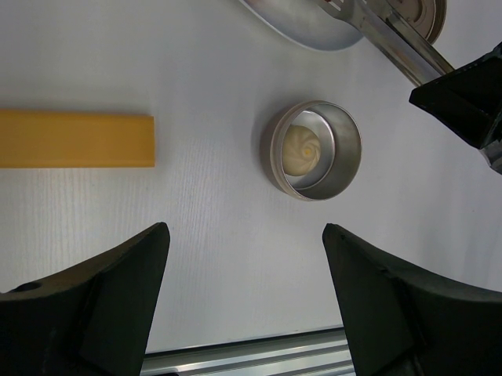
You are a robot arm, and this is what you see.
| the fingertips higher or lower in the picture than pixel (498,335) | Higher. |
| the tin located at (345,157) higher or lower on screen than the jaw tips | Higher. |
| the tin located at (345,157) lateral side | Right. |
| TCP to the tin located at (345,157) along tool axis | 20.0 cm. |
